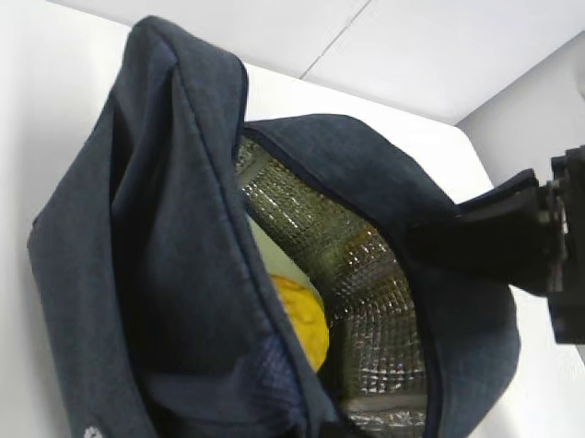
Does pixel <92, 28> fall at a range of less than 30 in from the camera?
yes
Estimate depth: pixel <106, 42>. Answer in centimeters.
41.5 cm
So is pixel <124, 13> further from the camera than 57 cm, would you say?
no
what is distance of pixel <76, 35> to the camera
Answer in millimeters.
395 mm
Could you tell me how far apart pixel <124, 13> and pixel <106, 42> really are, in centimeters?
4.3 cm
